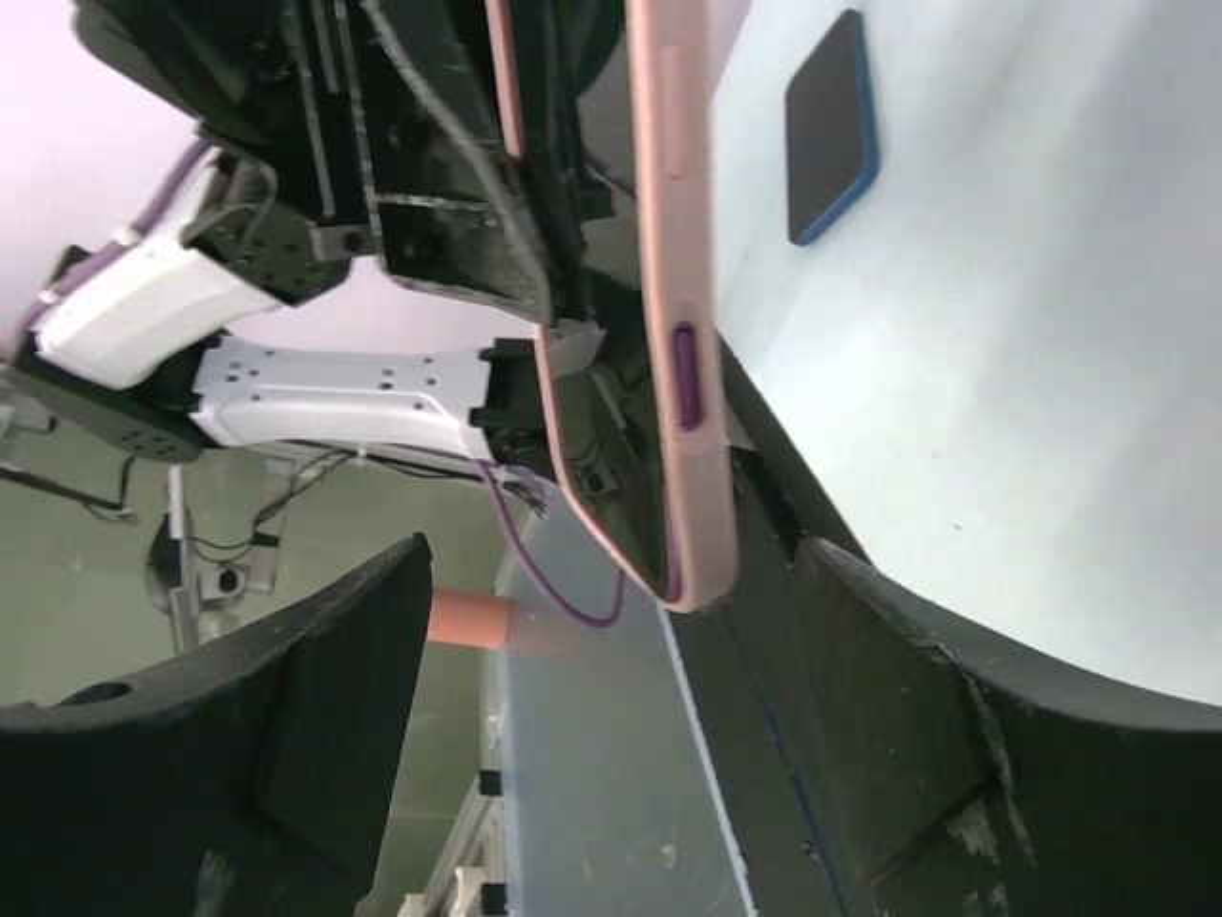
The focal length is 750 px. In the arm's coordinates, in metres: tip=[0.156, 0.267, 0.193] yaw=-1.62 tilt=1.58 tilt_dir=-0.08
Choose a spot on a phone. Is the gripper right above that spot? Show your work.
Phone: pixel (634, 400)
Spot straight below the gripper: (665, 561)
Offset right in the picture ≈ 0.005 m (measured parallel to the ground, though from here the point appears left of the landing spot)
Offset up in the picture ≈ 0.039 m
Picture right, in the arm's axes = (cos(yaw), sin(yaw)) = (cos(-1.62), sin(-1.62)) = (-0.049, -0.999)
Picture up, in the arm's axes = (-sin(yaw), cos(yaw)) = (0.999, -0.049)
Move = offset right × picture right + offset up × picture up = 0.005 × (-0.049, -0.999) + 0.039 × (0.999, -0.049) = (0.039, -0.007) m
New position = tip + move = (0.156, 0.267) + (0.039, -0.007) = (0.195, 0.260) m
Length of the move = √(0.039² + (-0.007)²) = 0.040 m
Lined up (within 0.02 m)? 0.040 ≥ 0.02, so no
